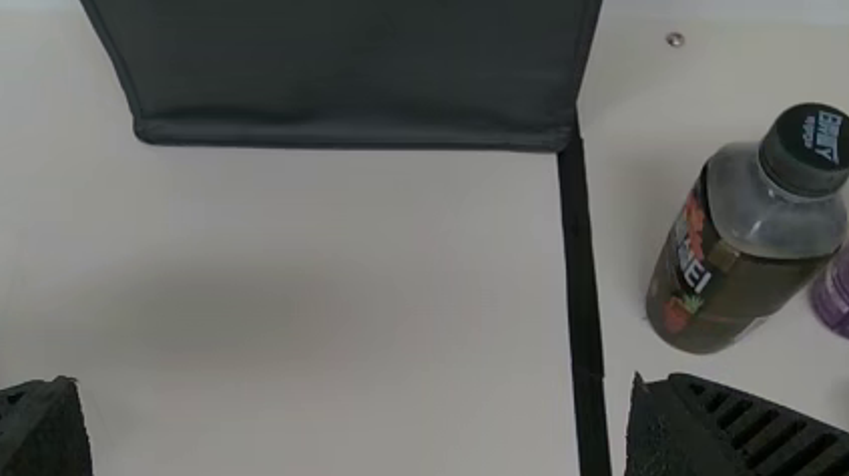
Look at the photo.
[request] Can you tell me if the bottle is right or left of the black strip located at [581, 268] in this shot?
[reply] Right
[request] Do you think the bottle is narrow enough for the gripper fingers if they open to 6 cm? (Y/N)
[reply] N
